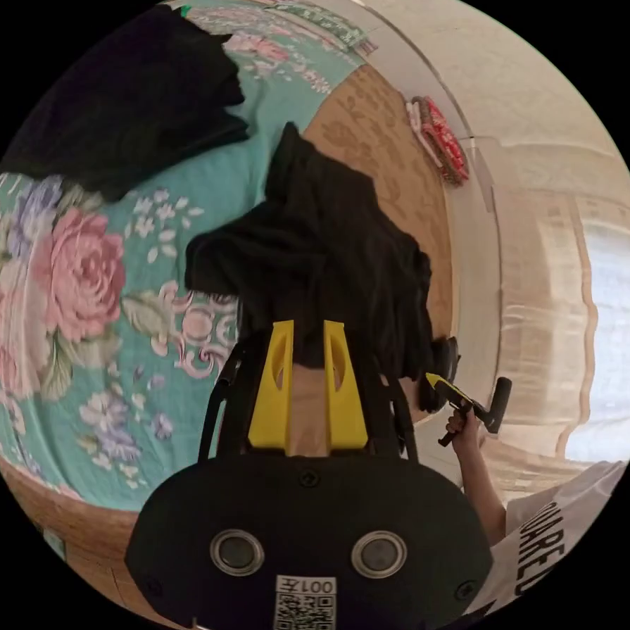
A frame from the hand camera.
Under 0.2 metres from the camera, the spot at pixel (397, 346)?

no

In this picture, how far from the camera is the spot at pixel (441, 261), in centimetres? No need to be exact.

78 centimetres

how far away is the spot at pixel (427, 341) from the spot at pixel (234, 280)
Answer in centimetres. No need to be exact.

60 centimetres

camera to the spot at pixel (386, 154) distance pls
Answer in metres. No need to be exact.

0.52 metres

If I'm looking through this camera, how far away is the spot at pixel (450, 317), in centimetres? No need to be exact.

85 centimetres

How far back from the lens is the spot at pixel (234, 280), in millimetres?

222 millimetres

